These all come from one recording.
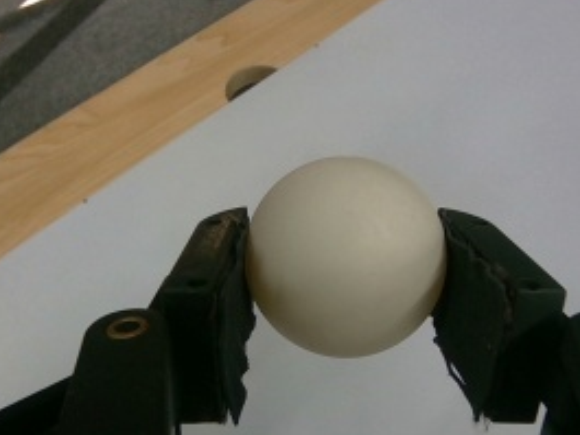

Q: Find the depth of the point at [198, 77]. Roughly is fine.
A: 378 millimeters
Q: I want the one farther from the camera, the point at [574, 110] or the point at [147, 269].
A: the point at [574, 110]
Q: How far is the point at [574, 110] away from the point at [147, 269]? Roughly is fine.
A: 294 millimeters
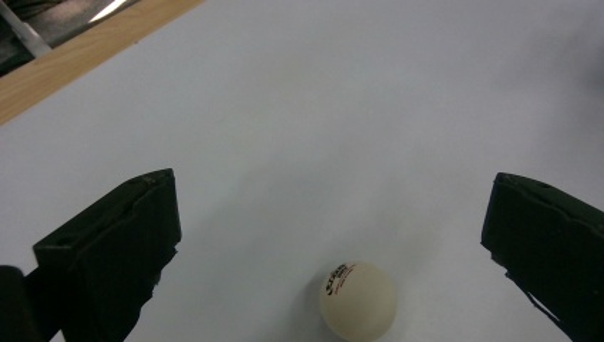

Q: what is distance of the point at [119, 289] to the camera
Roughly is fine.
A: 65 millimeters
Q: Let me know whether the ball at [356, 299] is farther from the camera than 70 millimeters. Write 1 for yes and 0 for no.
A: 1
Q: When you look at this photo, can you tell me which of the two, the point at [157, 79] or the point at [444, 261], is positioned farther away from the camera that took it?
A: the point at [157, 79]
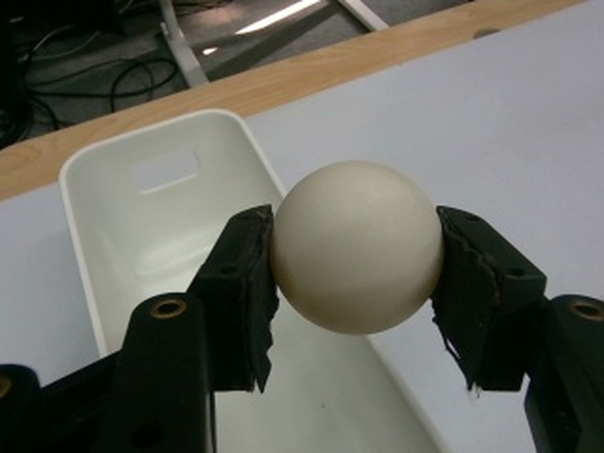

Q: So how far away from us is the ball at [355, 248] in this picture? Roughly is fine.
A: 83 millimeters
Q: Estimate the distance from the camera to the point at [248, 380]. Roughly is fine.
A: 79 millimeters
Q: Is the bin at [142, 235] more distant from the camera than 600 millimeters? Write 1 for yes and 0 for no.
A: 0
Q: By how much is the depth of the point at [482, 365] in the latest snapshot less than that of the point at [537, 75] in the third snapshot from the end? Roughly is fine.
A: 258 millimeters
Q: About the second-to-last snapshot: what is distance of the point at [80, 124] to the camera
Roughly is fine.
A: 258 millimeters
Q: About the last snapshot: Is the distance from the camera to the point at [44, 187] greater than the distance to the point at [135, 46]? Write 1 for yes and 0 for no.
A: 0
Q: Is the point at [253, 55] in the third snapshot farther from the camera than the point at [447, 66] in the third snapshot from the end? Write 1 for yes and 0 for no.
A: 1
